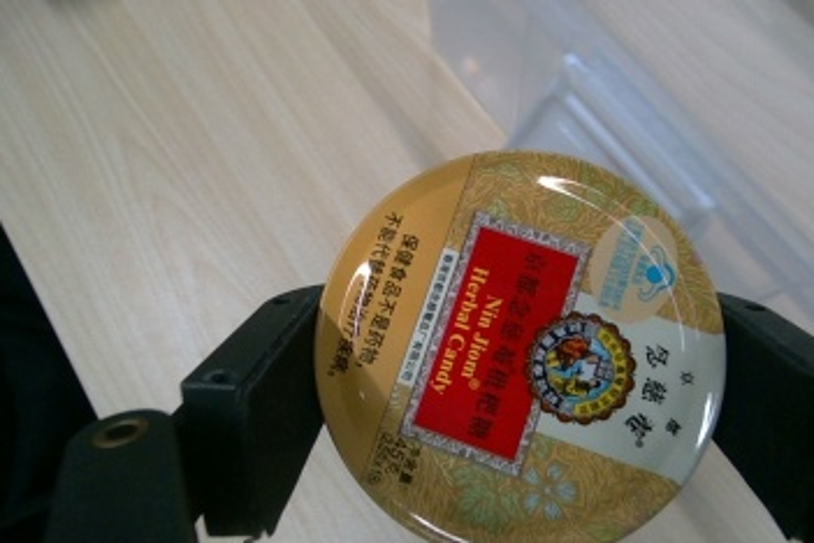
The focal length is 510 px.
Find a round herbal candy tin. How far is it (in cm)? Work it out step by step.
Pixel: (522, 342)
Opposite edges: (316, 352), (724, 352)
Size in the image = 724 - 316 = 408 px
Real size ≈ 5.9 cm
Depth = focal length × real size / size in the image = 510 × 5.9 / 408 = 7.4 cm
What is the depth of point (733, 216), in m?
0.240
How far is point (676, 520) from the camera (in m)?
0.204
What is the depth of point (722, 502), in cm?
20.5
